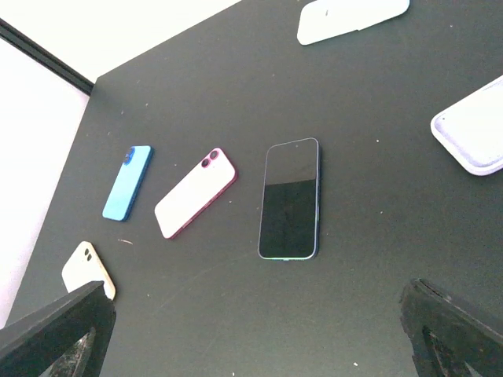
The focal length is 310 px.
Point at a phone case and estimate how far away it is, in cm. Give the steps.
Position in the image: (124, 190)
Endpoints: (113, 219), (141, 146)
Size in the image = √((141 - 113)² + (219 - 146)²) = 78 px
Actual size ≈ 14.2 cm
Depth = focal length · actual size / size in the image = 310 · 14.2 / 78 = 56.4 cm
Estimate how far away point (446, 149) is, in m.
0.296
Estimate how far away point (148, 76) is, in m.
0.687
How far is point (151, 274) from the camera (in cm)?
44.5
